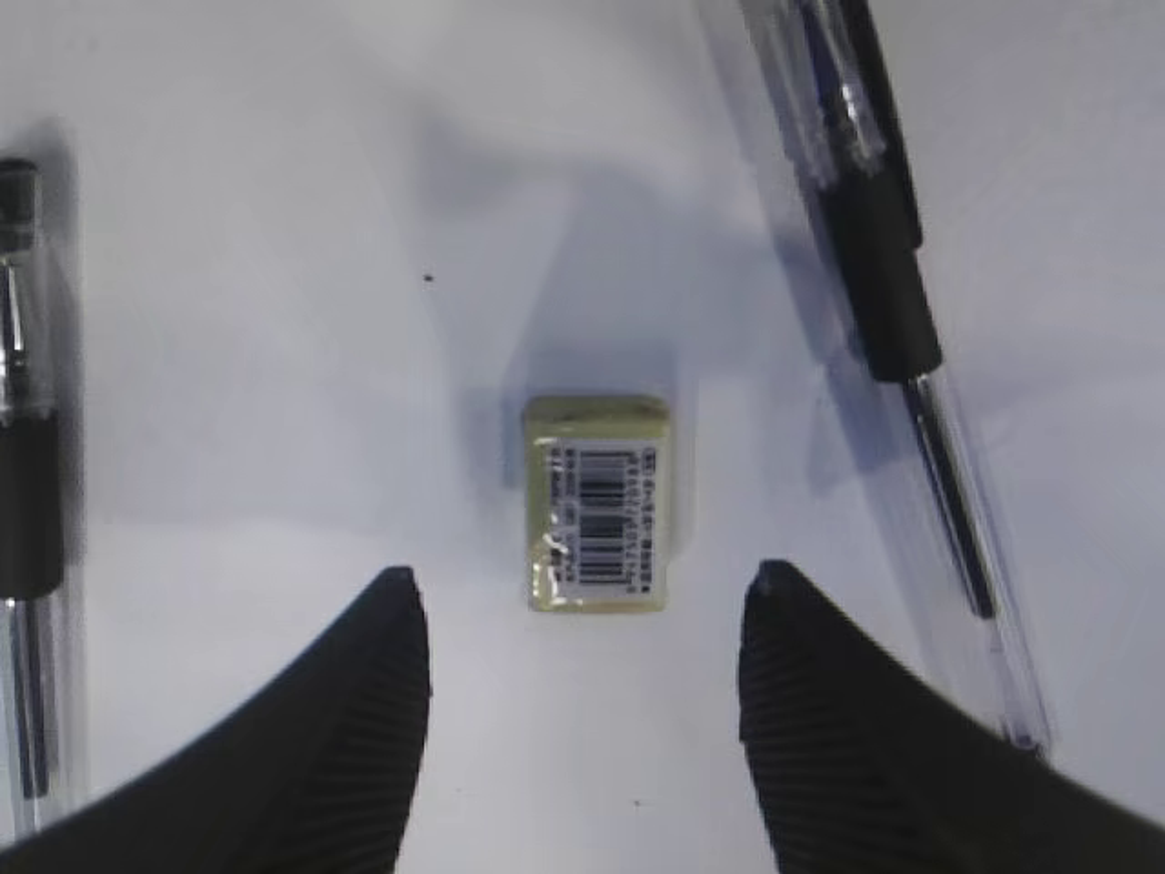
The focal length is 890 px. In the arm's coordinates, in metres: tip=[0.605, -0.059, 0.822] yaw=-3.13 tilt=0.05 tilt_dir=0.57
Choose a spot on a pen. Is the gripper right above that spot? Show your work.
Pen: at (847, 146)
Spot straight below the gripper: (579, 531)
Offset right in the image ≈ 0.035 m
Offset up in the image ≈ 0.055 m
Image right, in the arm's axes = (cos(yaw), sin(yaw)) = (cos(-3.13), sin(-3.13)) = (-1.000, -0.012)
Image up, in the arm's axes = (-sin(yaw), cos(yaw)) = (0.012, -1.000)
Move = offset right * image right + offset up * image up = 0.035 * (-1.000, -0.012) + 0.055 * (0.012, -1.000) = (-0.034, -0.055) m
New position = tip + move = (0.605, -0.059) + (-0.034, -0.055) = (0.571, -0.114) m
Distance to move = sqrt((-0.034)^2 + (-0.055)^2) = 0.065 m
Lined up (within 0.02 m)? 0.065 >= 0.02, so no
